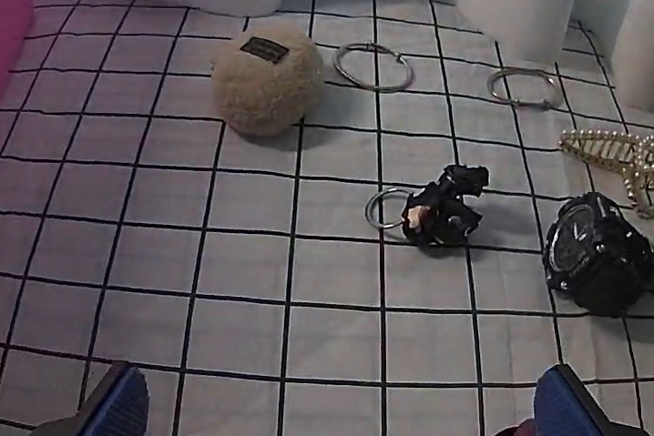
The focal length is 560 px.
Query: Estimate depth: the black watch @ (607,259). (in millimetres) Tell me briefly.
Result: The depth of the black watch @ (607,259) is 251 millimetres.
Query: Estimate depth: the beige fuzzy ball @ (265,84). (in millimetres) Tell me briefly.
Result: The depth of the beige fuzzy ball @ (265,84) is 304 millimetres.
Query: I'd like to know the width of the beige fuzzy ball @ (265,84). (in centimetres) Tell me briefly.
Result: The beige fuzzy ball @ (265,84) is approximately 7.2 centimetres in width.
